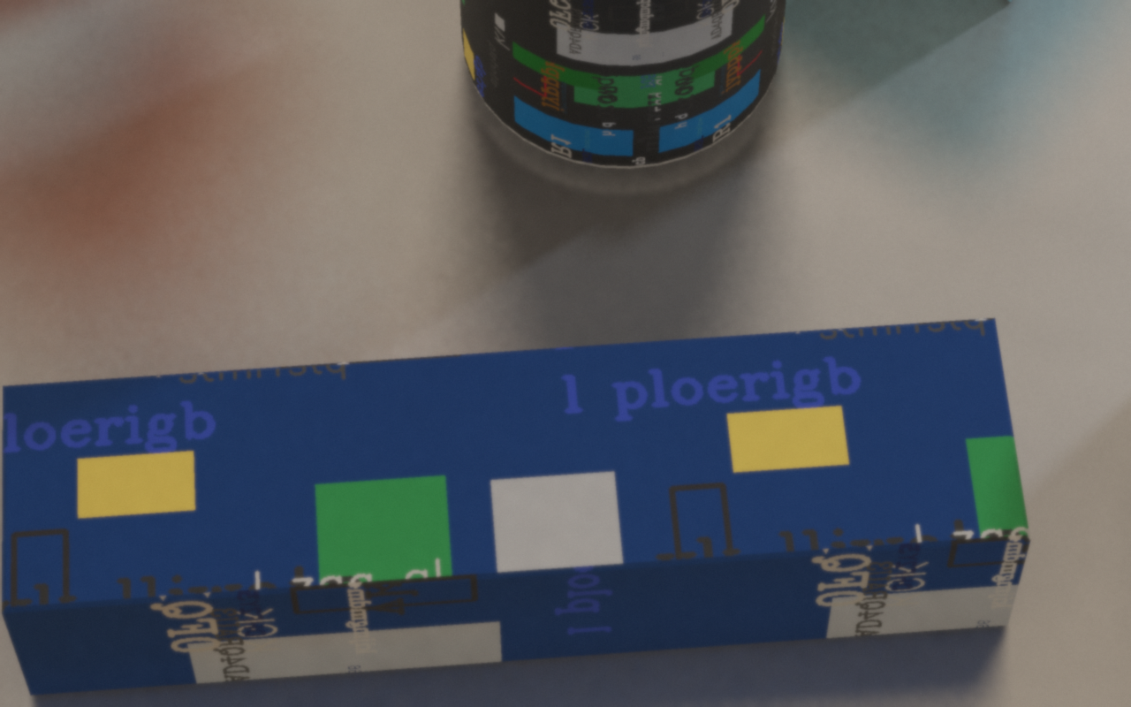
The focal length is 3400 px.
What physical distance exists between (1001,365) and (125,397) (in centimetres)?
16.1

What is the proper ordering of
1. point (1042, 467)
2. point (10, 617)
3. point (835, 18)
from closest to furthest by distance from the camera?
point (10, 617)
point (1042, 467)
point (835, 18)

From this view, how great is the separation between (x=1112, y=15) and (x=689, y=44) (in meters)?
0.108

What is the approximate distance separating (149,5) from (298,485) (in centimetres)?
14.3

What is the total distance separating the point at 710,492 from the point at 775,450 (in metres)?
0.015

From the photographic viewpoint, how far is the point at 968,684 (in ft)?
2.085

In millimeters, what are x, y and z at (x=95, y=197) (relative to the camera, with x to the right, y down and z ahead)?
(-95, -32, 688)

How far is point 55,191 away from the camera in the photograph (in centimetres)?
68.9

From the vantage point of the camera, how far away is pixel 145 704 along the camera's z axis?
2.080 feet

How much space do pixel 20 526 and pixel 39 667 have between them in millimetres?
30

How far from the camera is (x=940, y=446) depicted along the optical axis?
2.024 feet

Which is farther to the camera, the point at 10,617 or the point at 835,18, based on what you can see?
the point at 835,18

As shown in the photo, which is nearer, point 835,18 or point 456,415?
point 456,415

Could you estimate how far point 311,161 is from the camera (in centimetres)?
69.2

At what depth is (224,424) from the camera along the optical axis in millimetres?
620

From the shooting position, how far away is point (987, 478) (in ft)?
2.014

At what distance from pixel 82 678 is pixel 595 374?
0.110 metres

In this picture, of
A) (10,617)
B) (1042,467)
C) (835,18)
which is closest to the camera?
(10,617)

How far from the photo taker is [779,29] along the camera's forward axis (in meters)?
0.683

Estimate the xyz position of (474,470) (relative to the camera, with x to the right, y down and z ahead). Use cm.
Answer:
(-1.7, 2.1, 61.5)

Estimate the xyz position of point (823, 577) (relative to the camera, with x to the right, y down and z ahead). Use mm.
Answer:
(47, 41, 616)

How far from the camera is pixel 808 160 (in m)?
0.692
